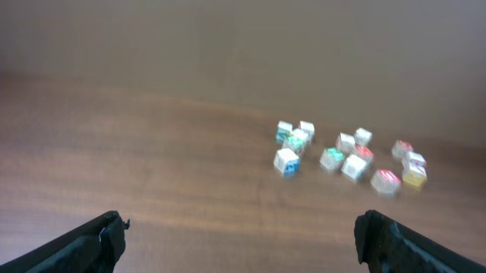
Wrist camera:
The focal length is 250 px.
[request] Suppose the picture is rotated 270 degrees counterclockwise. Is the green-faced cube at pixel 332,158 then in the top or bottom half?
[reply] Bottom.
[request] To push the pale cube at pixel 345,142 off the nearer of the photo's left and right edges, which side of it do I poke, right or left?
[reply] Left.
